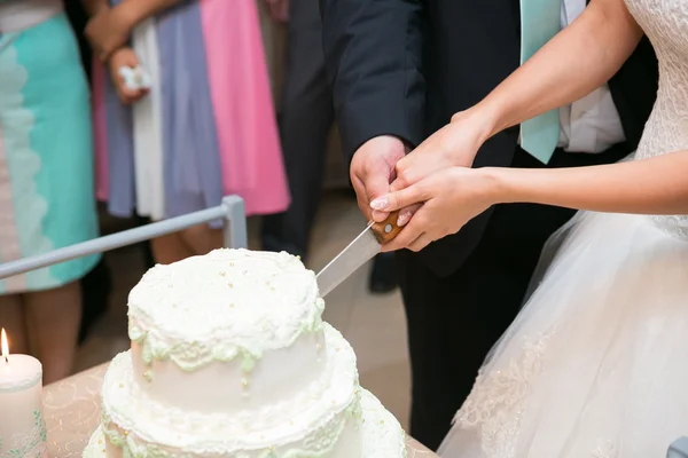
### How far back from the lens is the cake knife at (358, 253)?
around 1.33 metres

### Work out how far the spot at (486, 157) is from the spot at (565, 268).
around 0.17 metres

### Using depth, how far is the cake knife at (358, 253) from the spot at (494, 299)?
around 0.37 metres

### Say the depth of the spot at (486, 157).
around 1.53 metres

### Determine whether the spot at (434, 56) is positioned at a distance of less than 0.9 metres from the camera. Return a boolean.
false

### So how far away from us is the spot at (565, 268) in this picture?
around 1.45 metres

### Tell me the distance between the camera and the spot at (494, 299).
around 1.64 metres

